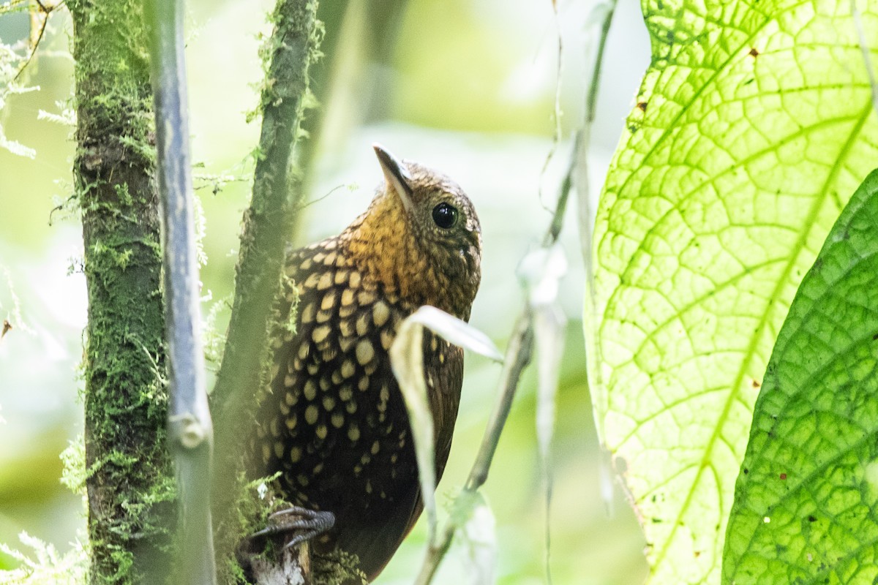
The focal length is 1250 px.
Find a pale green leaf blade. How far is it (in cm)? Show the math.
Location: (418, 386)
Endpoints: (430, 544), (434, 307)
Size in the image = √((434 − 430)² + (544 − 307)²) = 237 px
Real size ≈ 4.3 cm
Distance from the camera = focal length × real size / size in the image = 1250 × 4.3 / 237 = 22.7 cm
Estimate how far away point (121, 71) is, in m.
0.279
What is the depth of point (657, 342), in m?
0.256
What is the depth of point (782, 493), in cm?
25.6
